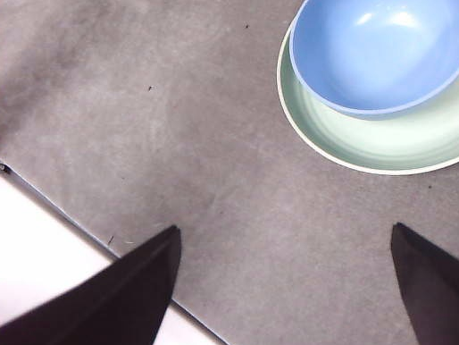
- If the white floor strip located at (46, 250) were pushed sideways toward the image's nearest edge, would it go right or left?
= left
- To set a cup down right next to the bowl located at (386, 29), which side of the image should it go on, left or right?
= right
- Suppose a robot drags the white floor strip located at (46, 250) a little to the right. Relative to the image, is that toward the centre or away from the centre?
= toward the centre
